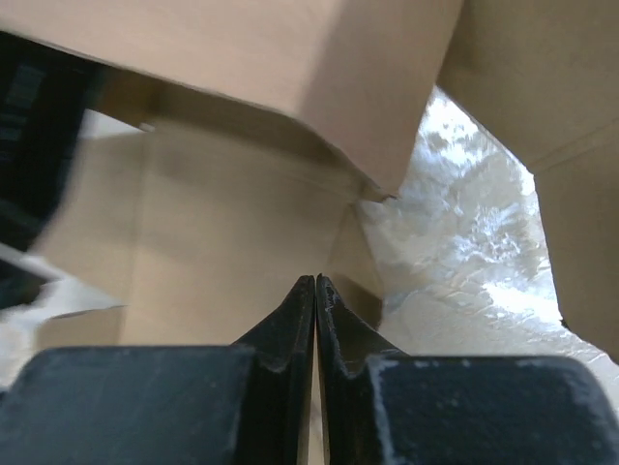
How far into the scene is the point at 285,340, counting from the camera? about 8.4 centimetres
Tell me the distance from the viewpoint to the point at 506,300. about 16.1 centimetres
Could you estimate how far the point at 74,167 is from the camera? about 11.9 centimetres
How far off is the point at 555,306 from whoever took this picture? about 15.7 centimetres
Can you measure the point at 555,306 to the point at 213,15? about 16.5 centimetres
